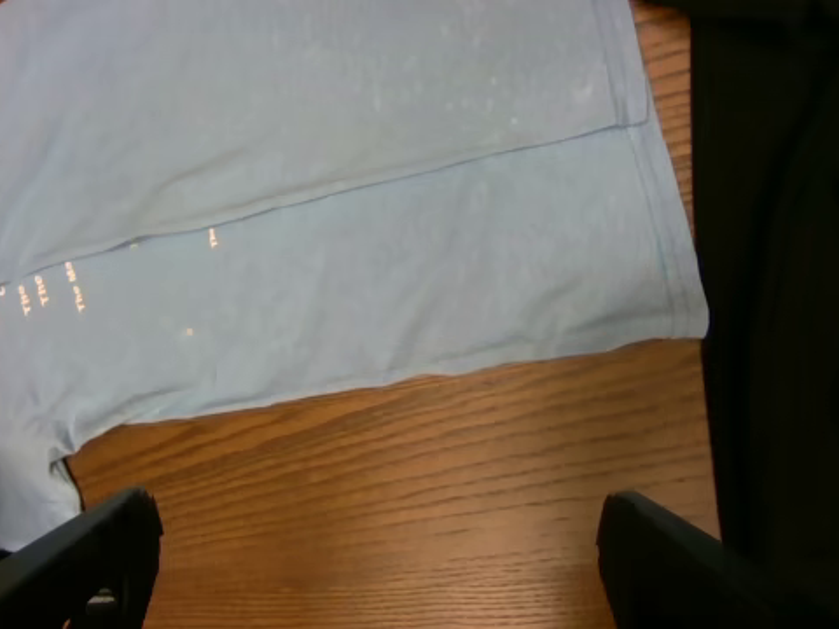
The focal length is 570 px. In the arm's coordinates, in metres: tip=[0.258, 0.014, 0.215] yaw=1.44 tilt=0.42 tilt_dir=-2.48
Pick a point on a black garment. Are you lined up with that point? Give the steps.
Black garment: pixel (815, 70)
Where the gripper would land: (505, 320)
Error right in the picture ≈ 0.127 m
Error up in the picture ≈ 0.117 m
Picture right, in the arm's axes = (cos(yaw), sin(yaw)) = (cos(1.44), sin(1.44)) = (0.130, 0.991)
Picture up, in the arm's axes = (-sin(yaw), cos(yaw)) = (-0.991, 0.130)
Move = error right × picture right + error up × picture up = 0.127 × (0.130, 0.991) + 0.117 × (-0.991, 0.130) = (-0.099, 0.141) m
New position = tip + move = (0.258, 0.014) + (-0.099, 0.141) = (0.159, 0.155) m
Length of the move = √((-0.099)² + 0.141²) = 0.172 m
Lined up (within 0.02 m)? 0.172 ≥ 0.02, so no
